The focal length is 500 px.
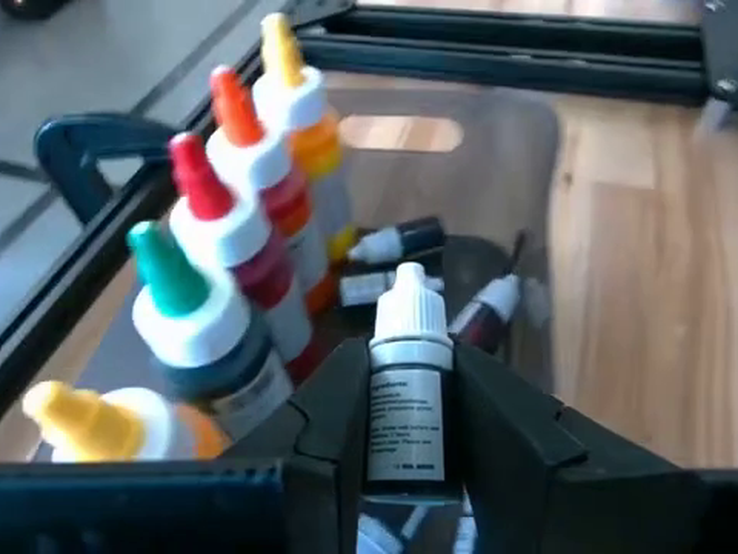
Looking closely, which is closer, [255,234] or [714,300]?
[255,234]

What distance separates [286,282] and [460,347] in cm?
9.2

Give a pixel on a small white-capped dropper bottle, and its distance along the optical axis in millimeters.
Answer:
(408,402), 92 millimeters

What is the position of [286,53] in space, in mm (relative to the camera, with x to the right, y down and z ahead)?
(-31, -84, 187)

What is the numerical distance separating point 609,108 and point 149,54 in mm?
2446

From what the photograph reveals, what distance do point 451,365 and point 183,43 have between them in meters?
2.64

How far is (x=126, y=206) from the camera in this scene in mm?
295

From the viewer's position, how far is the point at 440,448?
0.09 metres

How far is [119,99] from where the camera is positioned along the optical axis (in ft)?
6.74

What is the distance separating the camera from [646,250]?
0.26 m

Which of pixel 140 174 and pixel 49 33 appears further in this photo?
pixel 49 33

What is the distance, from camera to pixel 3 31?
257.4 centimetres

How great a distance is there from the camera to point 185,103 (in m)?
1.99

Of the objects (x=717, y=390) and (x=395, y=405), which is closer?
(x=395, y=405)

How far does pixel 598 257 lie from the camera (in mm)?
255

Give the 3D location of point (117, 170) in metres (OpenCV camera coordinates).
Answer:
(-0.163, -0.069, 0.323)

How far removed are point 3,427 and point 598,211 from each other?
0.32 m

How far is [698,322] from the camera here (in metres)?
0.23
